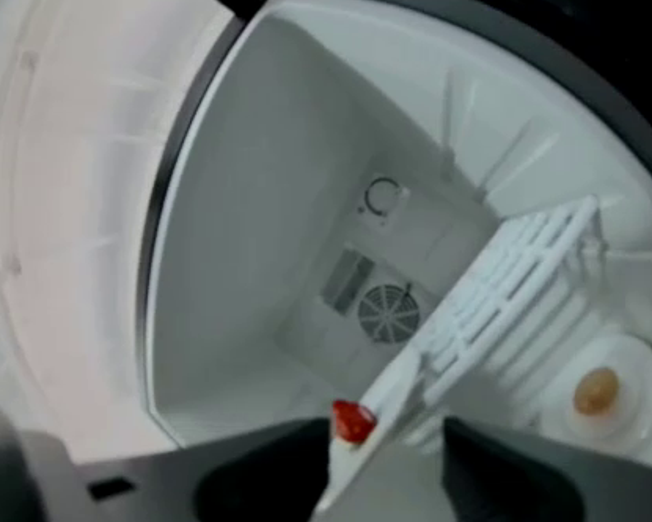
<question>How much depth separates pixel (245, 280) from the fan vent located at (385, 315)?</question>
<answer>1.7 inches.</answer>
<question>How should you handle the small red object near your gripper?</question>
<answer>Grip it gently and lift it slowly, since it may be soft and could get squashed.</answer>
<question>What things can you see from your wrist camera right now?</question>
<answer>I see the inside of a small fridge with a white rack, a fan vent, a dial, a red object, and a brownish oval item on a white plate.</answer>
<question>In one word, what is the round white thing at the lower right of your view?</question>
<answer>Plate</answer>
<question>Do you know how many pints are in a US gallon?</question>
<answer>8 pints</answer>
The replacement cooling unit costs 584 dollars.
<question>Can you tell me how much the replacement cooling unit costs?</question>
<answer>584 dollars</answer>
